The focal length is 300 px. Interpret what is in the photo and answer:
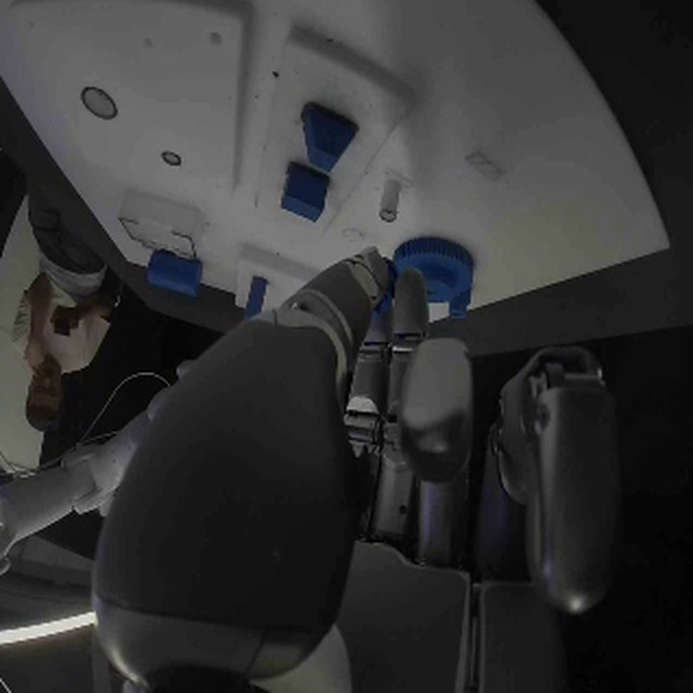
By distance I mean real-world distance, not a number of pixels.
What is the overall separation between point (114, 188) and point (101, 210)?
5.8 centimetres

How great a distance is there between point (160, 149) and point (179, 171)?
0.02 m

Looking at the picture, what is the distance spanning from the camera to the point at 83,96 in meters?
0.10

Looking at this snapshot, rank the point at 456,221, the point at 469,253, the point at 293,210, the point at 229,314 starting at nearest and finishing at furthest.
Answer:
the point at 293,210, the point at 456,221, the point at 469,253, the point at 229,314

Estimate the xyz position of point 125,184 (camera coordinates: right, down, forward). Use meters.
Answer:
(-0.171, -0.107, 0.181)

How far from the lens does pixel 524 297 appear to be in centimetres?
23.2

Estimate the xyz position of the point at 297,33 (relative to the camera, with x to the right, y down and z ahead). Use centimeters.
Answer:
(-1.6, -9.4, 8.8)

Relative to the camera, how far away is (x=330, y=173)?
14.6 centimetres

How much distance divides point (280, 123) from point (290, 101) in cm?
1.3

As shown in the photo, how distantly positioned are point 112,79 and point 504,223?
0.22 m

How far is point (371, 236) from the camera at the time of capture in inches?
8.20

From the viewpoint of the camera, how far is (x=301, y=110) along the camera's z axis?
4.42 inches

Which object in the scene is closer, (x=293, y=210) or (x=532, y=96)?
(x=532, y=96)

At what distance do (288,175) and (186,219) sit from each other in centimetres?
11.4

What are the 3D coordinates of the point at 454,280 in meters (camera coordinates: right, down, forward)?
(0.077, -0.038, 0.205)

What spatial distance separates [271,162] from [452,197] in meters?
0.10

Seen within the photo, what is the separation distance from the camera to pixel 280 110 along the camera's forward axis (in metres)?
0.11

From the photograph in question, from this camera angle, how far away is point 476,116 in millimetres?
106

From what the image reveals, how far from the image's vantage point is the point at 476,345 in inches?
14.70

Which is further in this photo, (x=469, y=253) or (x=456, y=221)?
(x=469, y=253)

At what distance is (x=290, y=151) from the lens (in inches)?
5.30

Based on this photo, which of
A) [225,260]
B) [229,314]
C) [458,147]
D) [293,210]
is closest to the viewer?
[458,147]

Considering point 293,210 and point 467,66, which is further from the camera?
point 293,210
